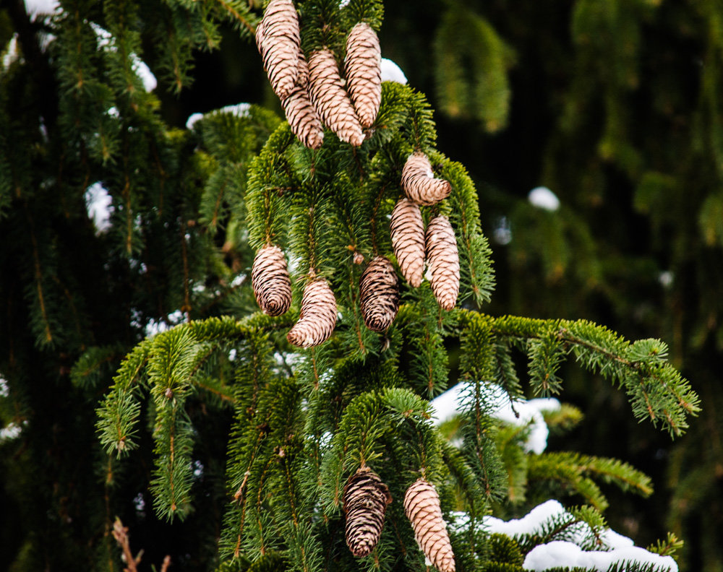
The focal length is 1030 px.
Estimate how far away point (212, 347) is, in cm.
111.0
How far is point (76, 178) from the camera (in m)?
1.46
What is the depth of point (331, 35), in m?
1.08
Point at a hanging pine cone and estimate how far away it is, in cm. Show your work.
Pixel: (364, 72)
Edge pixels: (361, 22), (367, 128)
Size in the image = √((367 - 361)² + (128 - 22)²) = 106 px
Real size ≈ 10.5 cm
Distance = focal length × real size / size in the image = 1030 × 10.5 / 106 = 102.0 cm
